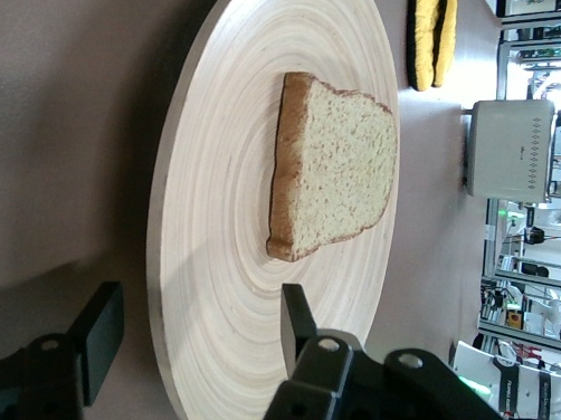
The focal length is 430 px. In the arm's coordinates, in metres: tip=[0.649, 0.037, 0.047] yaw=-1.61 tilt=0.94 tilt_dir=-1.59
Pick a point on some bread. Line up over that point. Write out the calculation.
Bread: at (338, 137)
Spot straight below the gripper: (176, 312)
Offset right in the image ≈ 0.164 m
Offset up in the image ≈ 0.062 m
Image right, in the arm's axes = (cos(yaw), sin(yaw)) = (cos(-1.61), sin(-1.61)) = (-0.039, -0.999)
Image up, in the arm's axes = (-sin(yaw), cos(yaw)) = (0.999, -0.039)
Move = offset right × image right + offset up × image up = 0.164 × (-0.039, -0.999) + 0.062 × (0.999, -0.039) = (0.056, -0.166) m
Goal = tip + move = (0.649, 0.037) + (0.056, -0.166) = (0.705, -0.129) m
Length of the move = √(0.056² + (-0.166)²) = 0.175 m
Lined up before moving (within 0.02 m)? 0.175 ≥ 0.02, so no
